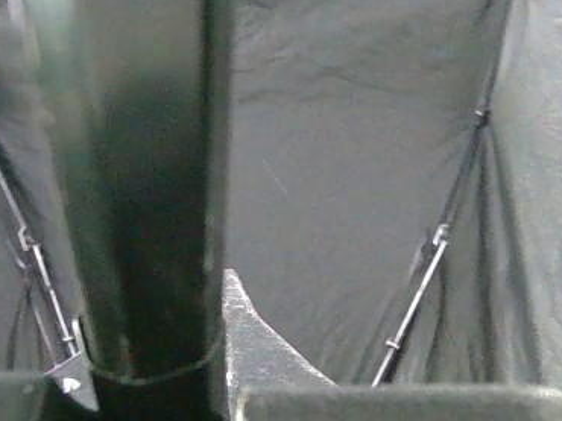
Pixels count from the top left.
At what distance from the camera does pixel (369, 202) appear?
48.6 cm
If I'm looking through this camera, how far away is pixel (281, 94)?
48.5 cm
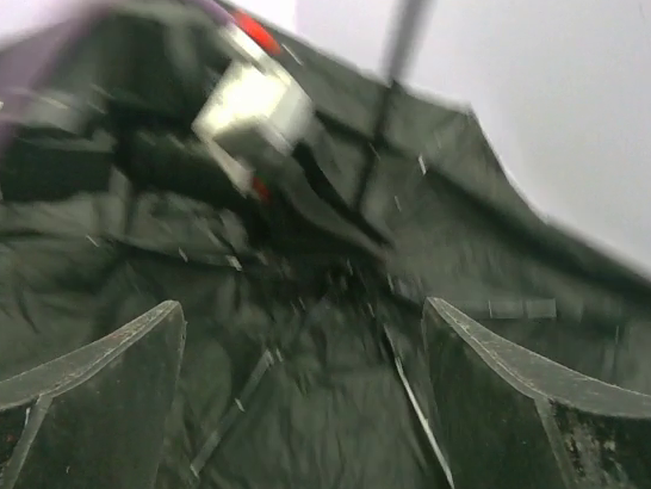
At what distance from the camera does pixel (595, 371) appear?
49.3 cm
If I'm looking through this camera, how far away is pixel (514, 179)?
64.2 cm
